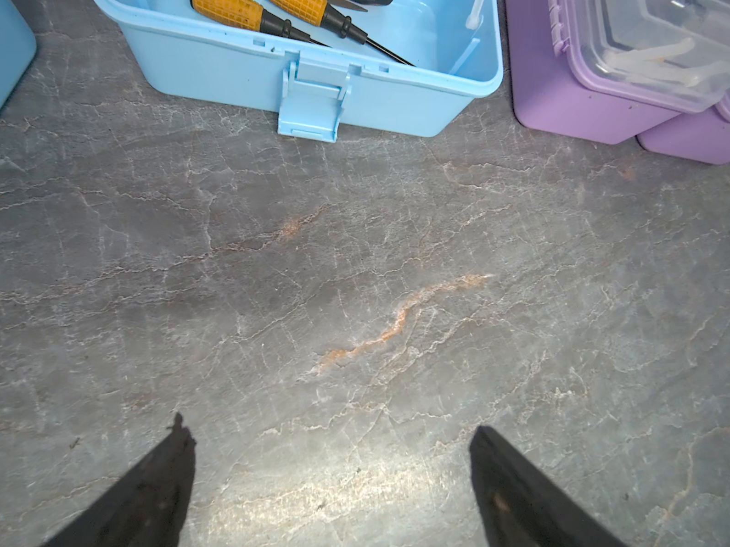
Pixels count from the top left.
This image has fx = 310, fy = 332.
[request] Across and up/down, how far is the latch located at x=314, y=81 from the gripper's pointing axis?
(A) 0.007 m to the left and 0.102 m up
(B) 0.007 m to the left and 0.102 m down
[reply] A
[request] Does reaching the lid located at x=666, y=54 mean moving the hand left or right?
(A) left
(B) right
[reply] B
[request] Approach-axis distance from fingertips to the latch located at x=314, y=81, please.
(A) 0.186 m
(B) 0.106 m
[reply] A
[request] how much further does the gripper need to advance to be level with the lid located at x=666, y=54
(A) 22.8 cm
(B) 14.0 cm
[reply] A
